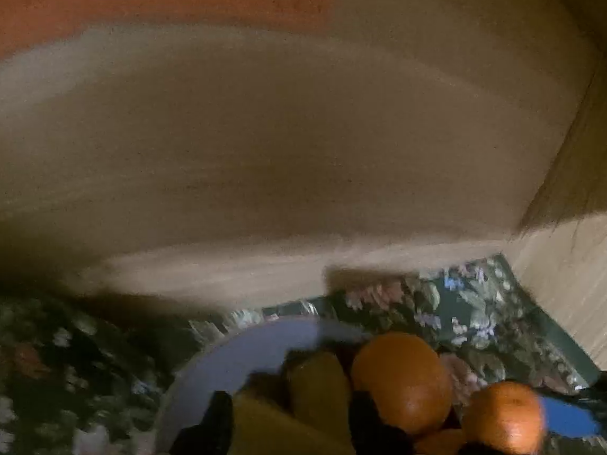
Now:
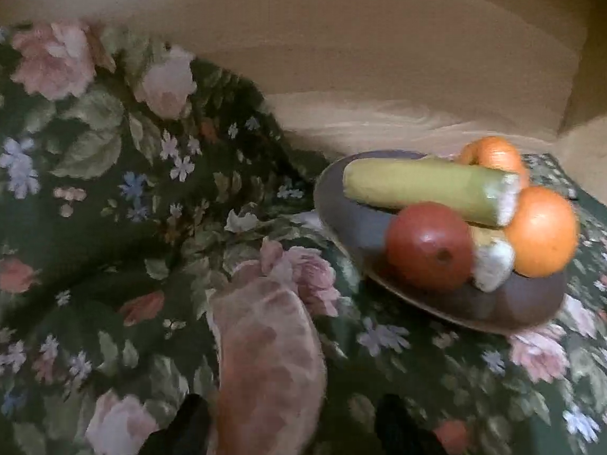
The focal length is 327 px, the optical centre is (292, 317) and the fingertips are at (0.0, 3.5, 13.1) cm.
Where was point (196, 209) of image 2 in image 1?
out of view
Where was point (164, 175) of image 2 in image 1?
out of view
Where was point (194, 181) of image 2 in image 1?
[19, 442]
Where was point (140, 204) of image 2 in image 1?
out of view
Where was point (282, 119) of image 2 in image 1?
[135, 285]
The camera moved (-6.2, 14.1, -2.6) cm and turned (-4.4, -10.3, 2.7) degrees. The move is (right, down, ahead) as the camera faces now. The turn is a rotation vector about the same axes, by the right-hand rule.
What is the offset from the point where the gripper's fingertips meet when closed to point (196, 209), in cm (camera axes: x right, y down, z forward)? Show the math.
Same point in image 1: out of view, so can't triangulate
Depth ≈ 18.0 cm
Right of the camera ≈ -5.7 cm
Down from the camera ≈ -6.4 cm
Offset = (right, down, depth) − fingertips = (-5.7, -6.4, 18.0) − (0.0, 3.5, 13.1) = (-5.7, -9.9, 4.9) cm
If I closed now, would that point be between the fingertips? no
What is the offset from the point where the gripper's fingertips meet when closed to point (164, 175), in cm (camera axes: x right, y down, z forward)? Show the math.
Same point in image 1: out of view, so can't triangulate
Depth ≈ 14.9 cm
Right of the camera ≈ -6.7 cm
Down from the camera ≈ -7.4 cm
Offset = (right, down, depth) − fingertips = (-6.7, -7.4, 14.9) − (0.0, 3.5, 13.1) = (-6.7, -10.9, 1.8) cm
If I closed now, would that point be between the fingertips? no
